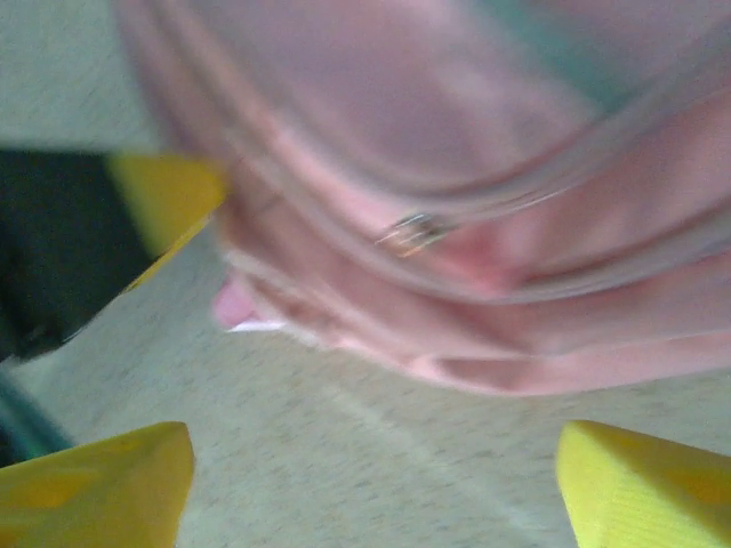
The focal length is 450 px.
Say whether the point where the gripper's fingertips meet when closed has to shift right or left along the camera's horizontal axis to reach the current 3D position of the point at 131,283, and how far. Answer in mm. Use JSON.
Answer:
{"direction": "left", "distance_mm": 75}

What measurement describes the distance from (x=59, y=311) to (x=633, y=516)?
0.153 metres

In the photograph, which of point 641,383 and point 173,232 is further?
point 641,383

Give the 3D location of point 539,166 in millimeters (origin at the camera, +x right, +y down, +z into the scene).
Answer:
(42, -27, 108)

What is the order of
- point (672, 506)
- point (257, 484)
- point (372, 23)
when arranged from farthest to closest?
point (257, 484) → point (372, 23) → point (672, 506)

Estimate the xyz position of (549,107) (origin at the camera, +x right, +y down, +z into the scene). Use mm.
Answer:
(44, -41, 106)

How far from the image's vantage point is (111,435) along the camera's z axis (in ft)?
1.097

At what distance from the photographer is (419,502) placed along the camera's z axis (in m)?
0.222

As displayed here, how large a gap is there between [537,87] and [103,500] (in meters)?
0.119

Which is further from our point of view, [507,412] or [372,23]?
[507,412]

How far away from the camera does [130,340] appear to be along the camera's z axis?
0.319 m

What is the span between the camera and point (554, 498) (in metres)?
0.193

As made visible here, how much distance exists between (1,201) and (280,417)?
17.8 cm

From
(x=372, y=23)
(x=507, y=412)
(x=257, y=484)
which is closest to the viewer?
(x=372, y=23)

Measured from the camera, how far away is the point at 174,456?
8.6cm

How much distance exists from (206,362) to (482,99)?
0.789 ft

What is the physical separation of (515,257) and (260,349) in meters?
0.183

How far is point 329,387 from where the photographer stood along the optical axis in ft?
0.801

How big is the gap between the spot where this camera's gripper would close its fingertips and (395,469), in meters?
0.149

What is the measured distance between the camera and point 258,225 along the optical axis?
0.530ft

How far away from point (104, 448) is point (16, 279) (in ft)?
0.291

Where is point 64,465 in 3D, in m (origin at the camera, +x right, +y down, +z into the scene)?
(-0.049, 0.030, 0.072)

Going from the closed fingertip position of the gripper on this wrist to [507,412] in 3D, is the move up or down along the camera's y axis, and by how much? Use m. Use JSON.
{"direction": "down", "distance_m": 0.026}

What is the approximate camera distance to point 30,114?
0.368m

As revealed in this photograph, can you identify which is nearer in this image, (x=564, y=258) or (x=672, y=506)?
(x=672, y=506)

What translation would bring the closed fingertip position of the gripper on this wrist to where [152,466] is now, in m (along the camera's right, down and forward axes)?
(-0.039, -0.001, -0.015)

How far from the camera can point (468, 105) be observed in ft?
0.362
